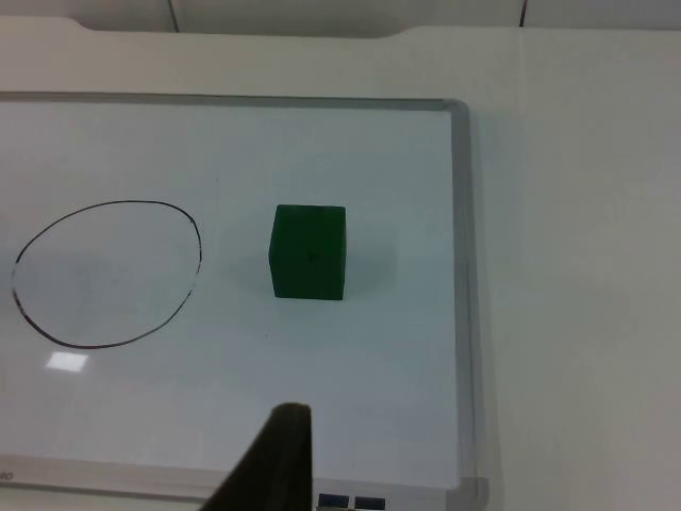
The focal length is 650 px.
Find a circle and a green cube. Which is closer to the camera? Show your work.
Circle: at (108, 274), depth ≈ 49.0 cm
Green cube: at (309, 233), depth ≈ 43.4 cm
Comparison: 43.4 < 49.0
Closer: green cube
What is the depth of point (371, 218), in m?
0.513
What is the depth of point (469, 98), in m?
0.614
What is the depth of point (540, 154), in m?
0.557
